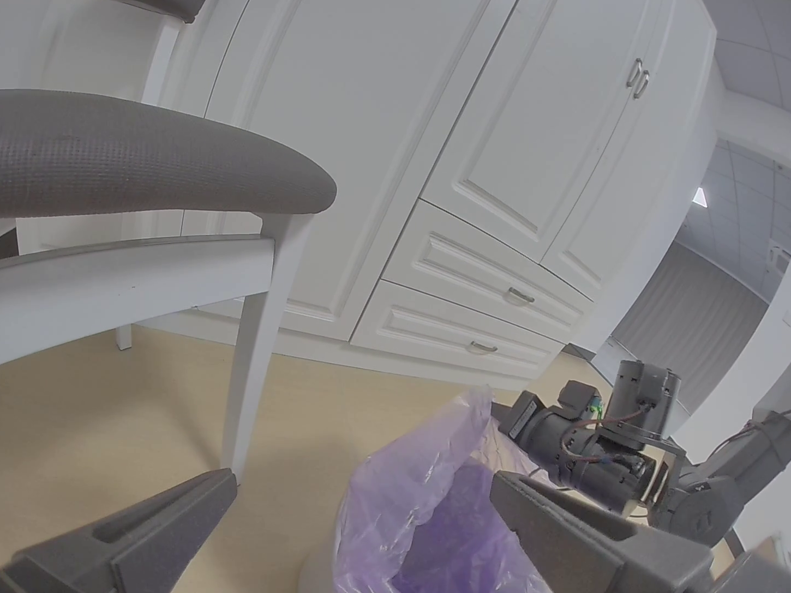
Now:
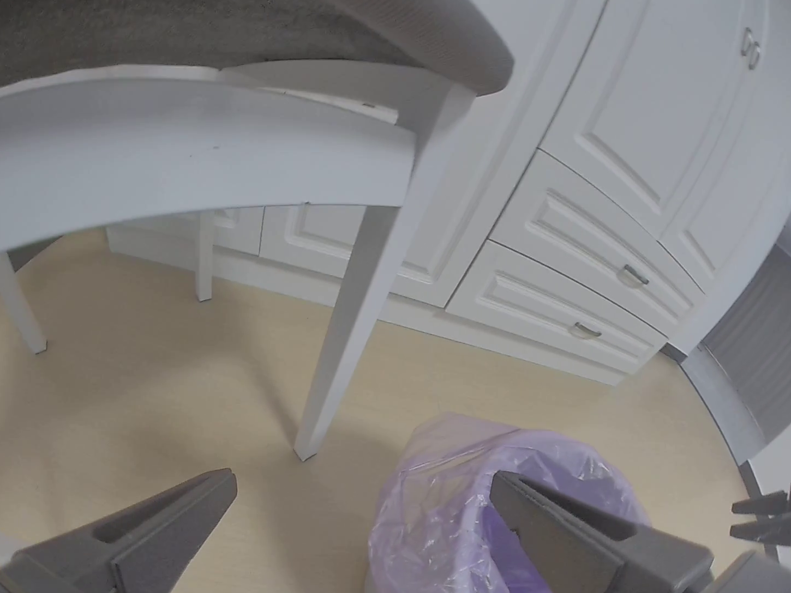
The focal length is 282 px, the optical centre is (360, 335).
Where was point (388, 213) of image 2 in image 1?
[260, 296]
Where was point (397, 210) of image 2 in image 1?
[266, 293]
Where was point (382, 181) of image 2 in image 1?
[250, 278]
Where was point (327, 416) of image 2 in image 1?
[241, 448]
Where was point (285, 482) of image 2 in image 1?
hidden
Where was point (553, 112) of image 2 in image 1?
[433, 166]
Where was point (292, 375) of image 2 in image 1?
[212, 415]
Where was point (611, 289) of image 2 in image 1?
[499, 309]
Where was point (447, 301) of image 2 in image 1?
[350, 335]
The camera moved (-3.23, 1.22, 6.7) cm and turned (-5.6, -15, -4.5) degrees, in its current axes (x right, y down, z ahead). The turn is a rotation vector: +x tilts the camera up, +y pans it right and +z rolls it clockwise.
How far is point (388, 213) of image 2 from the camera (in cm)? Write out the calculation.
Match in image 1: (260, 296)
Lens distortion: small
Corrected for the turn = (260, 296) rotated by (5.6, 15, 4.5) degrees = (341, 266)
Disparity in y = 266 - 213 = 53 px
Pixels from centre = 266 - 335 = -69 px
Depth = (focal length * move down - pixels from centre * move ahead) / disparity = (282 * 1.22 - (-69) * 6.7) / 53 = (344.04 - (-462.3)) / 53 = 806.34 / 53 = 15.2 cm
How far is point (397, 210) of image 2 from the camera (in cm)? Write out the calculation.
Match in image 1: (266, 293)
Lens distortion: too large to triangulate
Estimated depth ~ 14.6 cm
